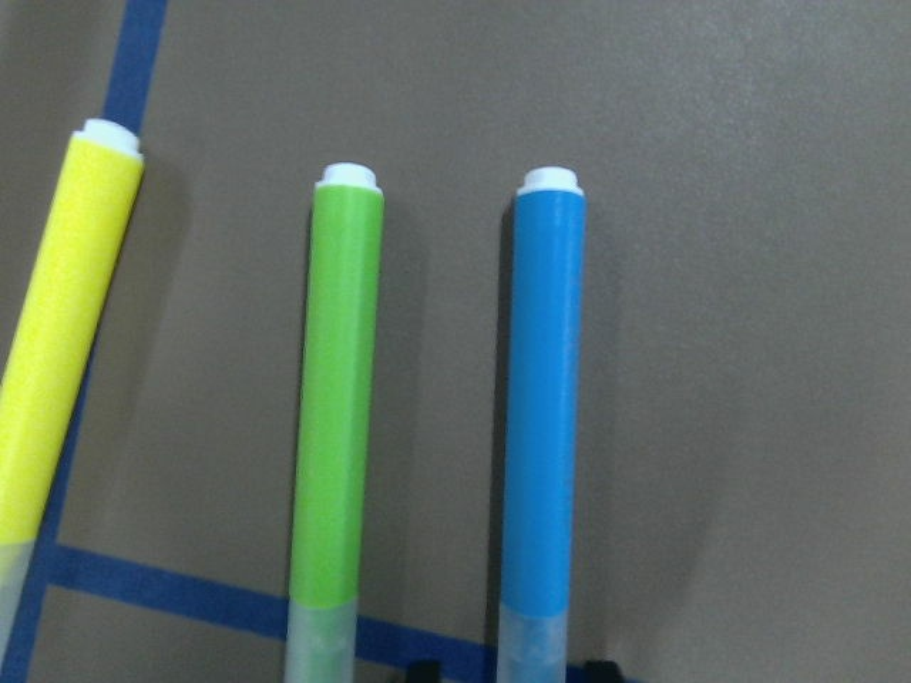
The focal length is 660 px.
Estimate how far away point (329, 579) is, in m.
0.144
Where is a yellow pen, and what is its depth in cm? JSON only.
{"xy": [57, 343], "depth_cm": 14.6}
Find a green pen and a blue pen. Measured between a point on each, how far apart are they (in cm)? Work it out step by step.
Green pen: at (338, 400), depth ≈ 14.5 cm
Blue pen: at (544, 413), depth ≈ 14.3 cm
Gap across the image ≈ 4.5 cm
Depth gap = 14.5 − 14.3 = 0.2 cm
Straight-line distance = √(gap across the image² + depth gap²) = √(4.5² + 0.2²) = 4.5 cm
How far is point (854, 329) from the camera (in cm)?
15.2
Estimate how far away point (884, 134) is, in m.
0.153
